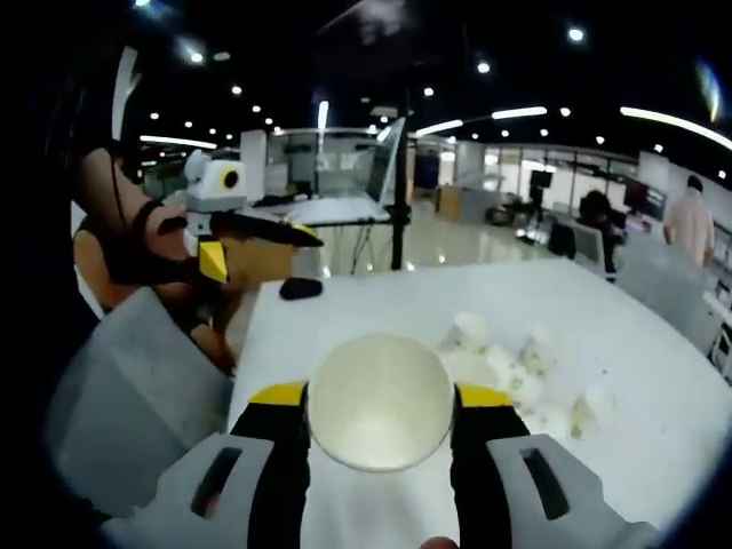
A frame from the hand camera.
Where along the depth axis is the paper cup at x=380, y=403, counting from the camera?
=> Around 9.5 cm.
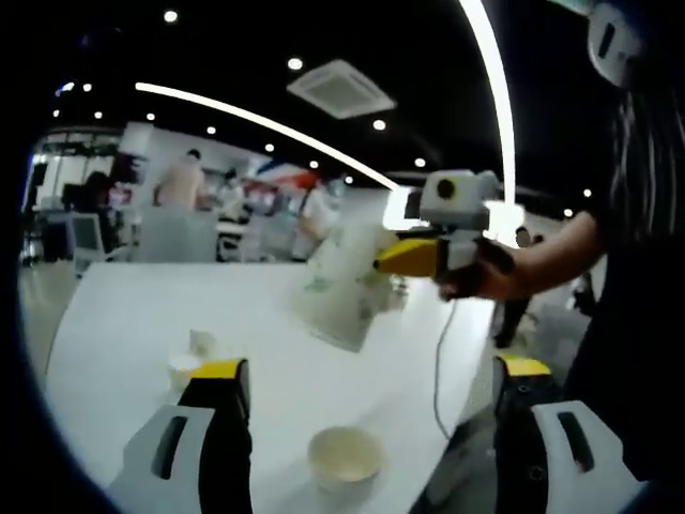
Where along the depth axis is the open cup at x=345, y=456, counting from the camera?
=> Around 16.2 cm.
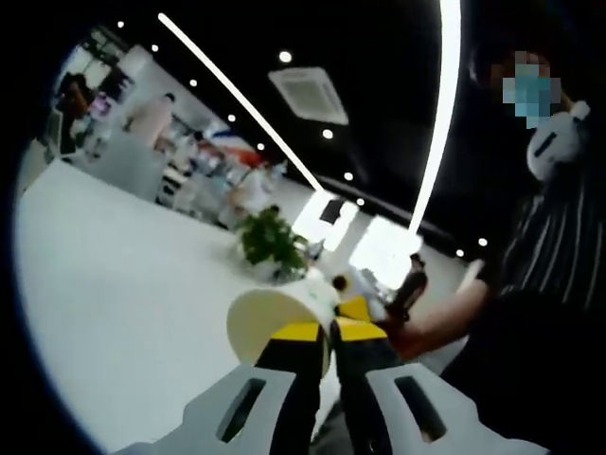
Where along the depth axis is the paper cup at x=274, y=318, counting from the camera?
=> Around 10.2 cm.
